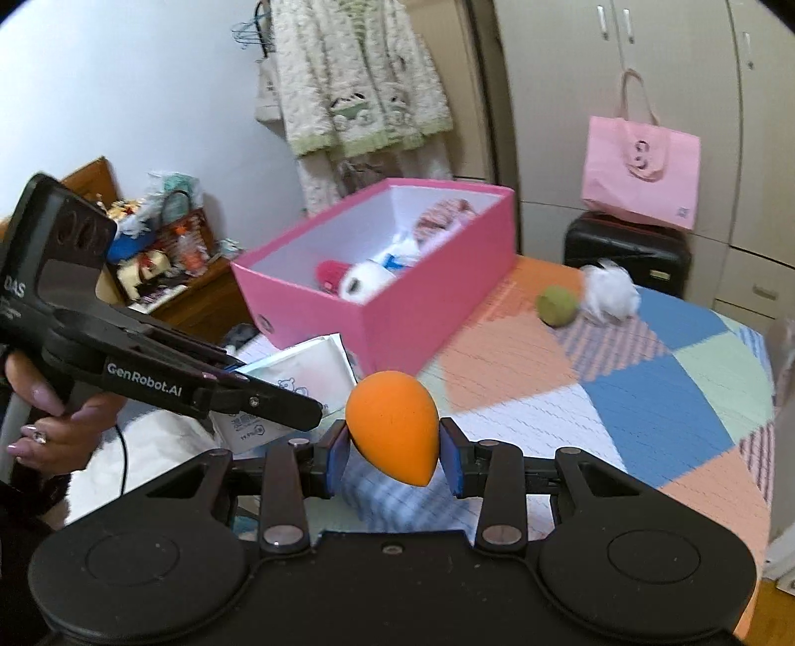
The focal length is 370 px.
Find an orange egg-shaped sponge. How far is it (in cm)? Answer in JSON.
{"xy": [390, 411], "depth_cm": 13.5}
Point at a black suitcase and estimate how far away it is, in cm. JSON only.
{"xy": [655, 254], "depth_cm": 72.0}
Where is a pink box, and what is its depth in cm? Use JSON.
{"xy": [398, 330], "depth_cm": 31.2}
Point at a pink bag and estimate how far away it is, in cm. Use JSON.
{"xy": [641, 169], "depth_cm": 69.9}
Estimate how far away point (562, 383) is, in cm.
31.2
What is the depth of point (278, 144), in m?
1.435
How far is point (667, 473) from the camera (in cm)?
21.6
